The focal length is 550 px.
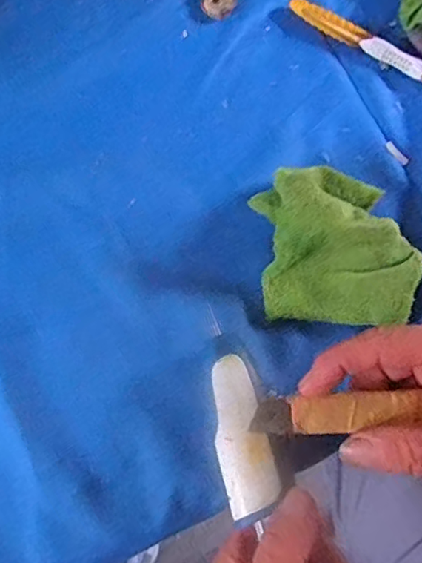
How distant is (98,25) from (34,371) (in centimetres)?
26.2

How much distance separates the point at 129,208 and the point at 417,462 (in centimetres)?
21.9

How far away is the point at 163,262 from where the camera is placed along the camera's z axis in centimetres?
34.9

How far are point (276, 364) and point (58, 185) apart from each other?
182 millimetres

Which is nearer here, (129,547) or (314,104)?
(129,547)

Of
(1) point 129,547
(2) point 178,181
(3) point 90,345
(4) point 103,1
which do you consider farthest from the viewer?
(4) point 103,1

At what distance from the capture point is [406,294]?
33.3 centimetres

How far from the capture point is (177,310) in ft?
1.106

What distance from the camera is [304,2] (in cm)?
41.4

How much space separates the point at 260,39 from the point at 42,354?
0.271 metres

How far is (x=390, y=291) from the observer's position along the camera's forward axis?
0.331 m

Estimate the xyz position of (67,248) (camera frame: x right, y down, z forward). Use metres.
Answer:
(-0.093, -0.021, 0.348)

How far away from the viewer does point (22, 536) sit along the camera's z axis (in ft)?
0.952

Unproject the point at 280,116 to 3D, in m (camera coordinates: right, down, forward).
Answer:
(0.047, -0.114, 0.392)

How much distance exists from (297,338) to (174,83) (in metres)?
0.201

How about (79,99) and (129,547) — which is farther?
(79,99)

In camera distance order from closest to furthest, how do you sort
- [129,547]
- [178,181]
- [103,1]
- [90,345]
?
1. [129,547]
2. [90,345]
3. [178,181]
4. [103,1]

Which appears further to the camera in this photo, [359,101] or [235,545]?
[359,101]

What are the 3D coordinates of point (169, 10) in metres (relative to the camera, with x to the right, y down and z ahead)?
(-0.032, -0.202, 0.414)

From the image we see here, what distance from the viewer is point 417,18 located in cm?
40.5

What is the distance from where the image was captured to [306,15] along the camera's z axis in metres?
0.415

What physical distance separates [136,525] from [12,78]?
31.0 centimetres

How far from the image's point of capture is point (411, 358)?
0.878 feet
